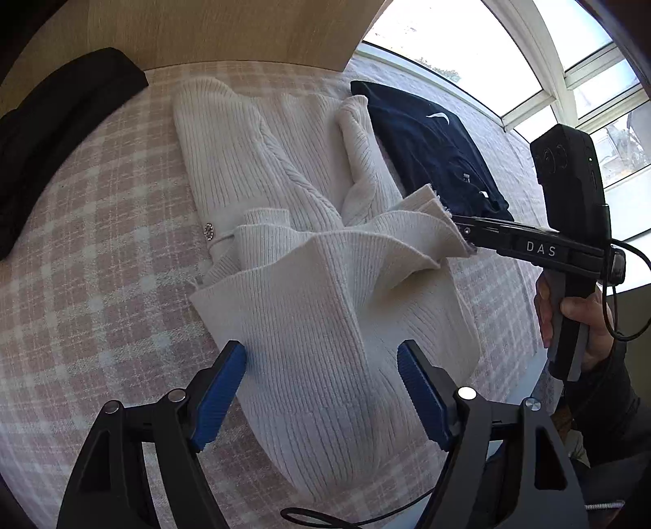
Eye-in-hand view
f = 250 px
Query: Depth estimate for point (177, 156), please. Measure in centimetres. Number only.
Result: 16.8
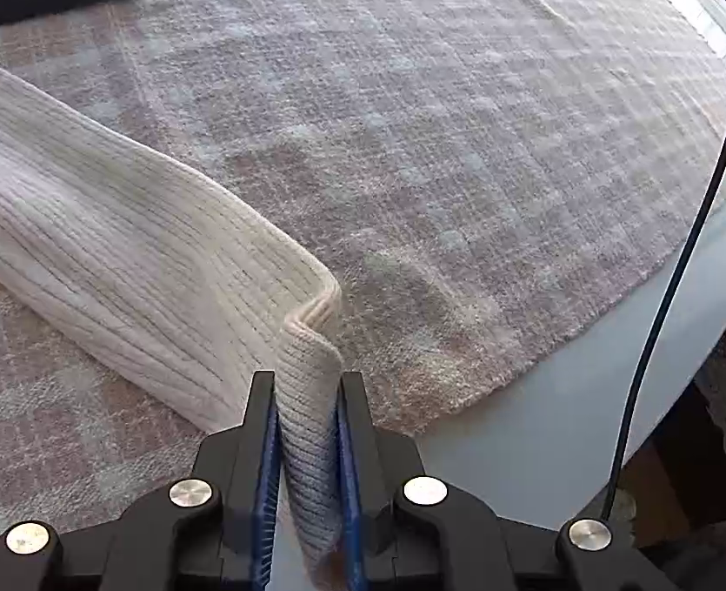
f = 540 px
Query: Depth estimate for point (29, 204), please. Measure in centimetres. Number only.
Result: 16.3
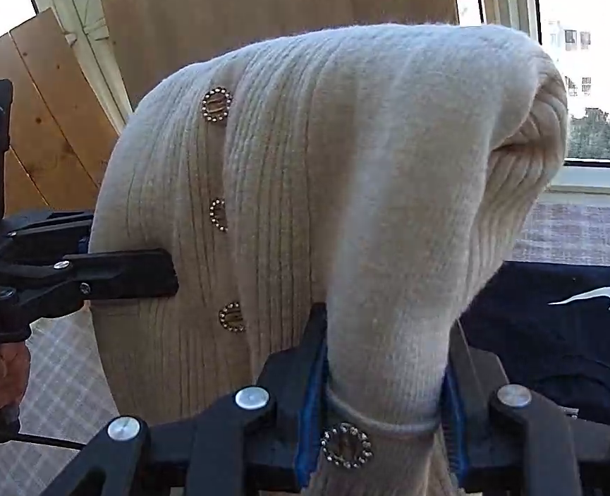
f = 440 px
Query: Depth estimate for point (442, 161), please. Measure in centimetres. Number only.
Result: 8.4
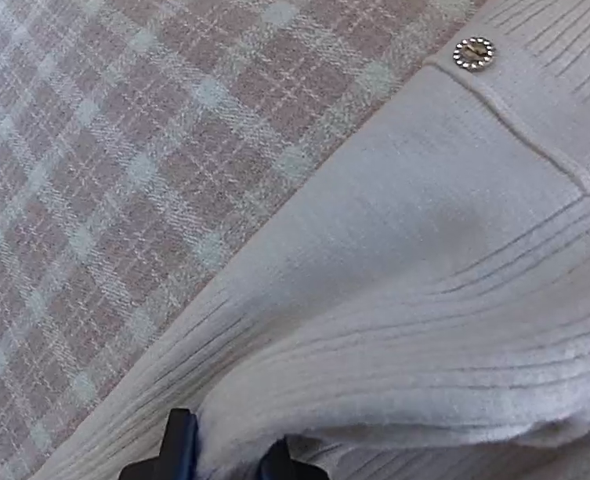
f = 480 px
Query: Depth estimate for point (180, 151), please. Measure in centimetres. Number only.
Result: 19.5
